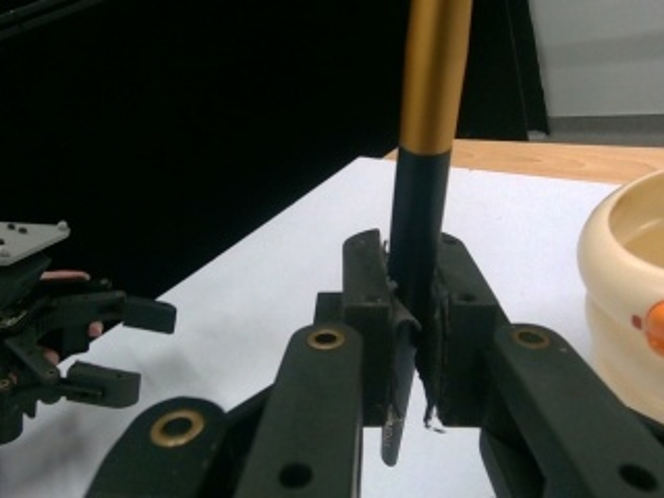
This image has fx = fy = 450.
Question: What distance separates pixel 436,71 from the camera? Report lengths in millimetres. Answer in a sentence.
Answer: Along the camera's viewing axis, pixel 436,71 is 67 mm out.

Question: Pixel 625,393 and pixel 250,156: which is further from the camera? Answer in a sentence.
Answer: Depth comparison of pixel 625,393 and pixel 250,156: the farther is pixel 250,156.

Question: depth from camera for pixel 577,46
Report lengths in millimetres. Answer in a sentence.
Answer: By my estimate, pixel 577,46 is 1526 mm from the camera.

